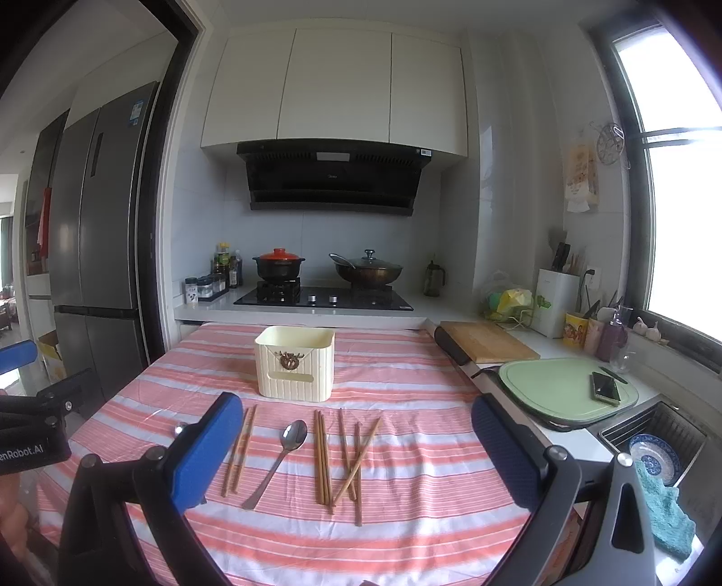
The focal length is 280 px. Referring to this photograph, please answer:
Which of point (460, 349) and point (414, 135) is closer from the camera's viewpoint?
point (460, 349)

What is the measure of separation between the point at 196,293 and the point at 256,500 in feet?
3.120

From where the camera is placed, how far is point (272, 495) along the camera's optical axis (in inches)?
12.00

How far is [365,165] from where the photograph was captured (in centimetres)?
120.9

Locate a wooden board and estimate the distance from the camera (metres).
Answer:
(485, 347), 0.683 metres

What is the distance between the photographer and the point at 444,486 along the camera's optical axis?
0.334 metres

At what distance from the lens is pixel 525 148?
2.843 feet

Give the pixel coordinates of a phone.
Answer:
(605, 387)

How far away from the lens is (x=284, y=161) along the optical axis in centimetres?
116.3

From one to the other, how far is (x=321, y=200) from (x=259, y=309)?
0.676 meters

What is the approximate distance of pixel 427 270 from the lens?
1467 millimetres

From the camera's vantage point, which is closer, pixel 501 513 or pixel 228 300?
pixel 501 513

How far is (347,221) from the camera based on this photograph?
4.812 ft

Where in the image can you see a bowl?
(652, 455)

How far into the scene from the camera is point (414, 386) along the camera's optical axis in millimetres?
628

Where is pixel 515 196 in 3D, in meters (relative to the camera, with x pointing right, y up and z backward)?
(0.694, 0.501, -0.988)

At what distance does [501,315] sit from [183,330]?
4.132ft

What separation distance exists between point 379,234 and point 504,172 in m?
0.753

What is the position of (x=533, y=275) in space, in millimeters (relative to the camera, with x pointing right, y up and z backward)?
(692, 141, -917)

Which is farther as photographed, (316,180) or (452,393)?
(316,180)
